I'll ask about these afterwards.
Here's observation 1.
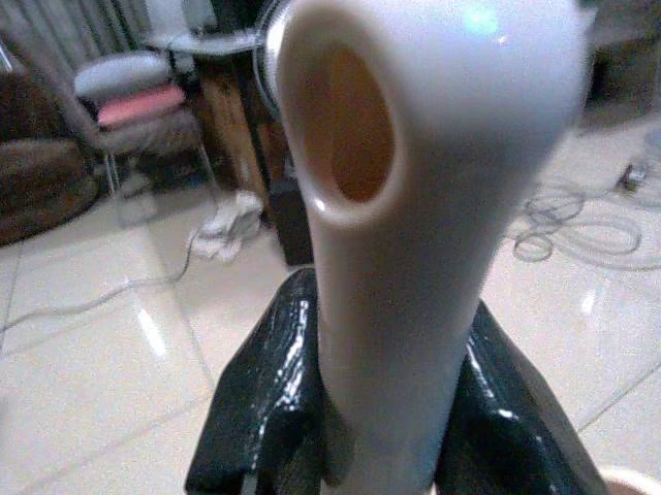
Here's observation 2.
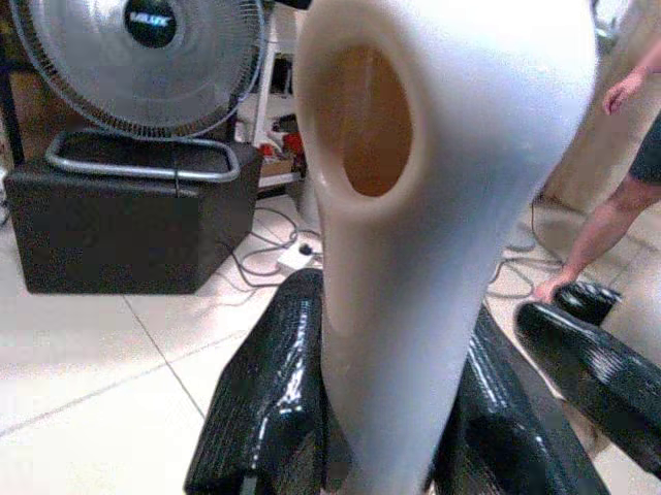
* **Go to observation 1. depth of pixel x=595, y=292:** 1060 millimetres
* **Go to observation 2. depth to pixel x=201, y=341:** 917 millimetres
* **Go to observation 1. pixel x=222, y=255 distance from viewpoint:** 1417 millimetres
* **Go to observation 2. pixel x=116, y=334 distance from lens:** 881 millimetres
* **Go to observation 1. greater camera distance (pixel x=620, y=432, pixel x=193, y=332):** pixel x=193, y=332
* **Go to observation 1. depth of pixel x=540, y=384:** 70 millimetres
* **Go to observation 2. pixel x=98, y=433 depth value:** 722 millimetres
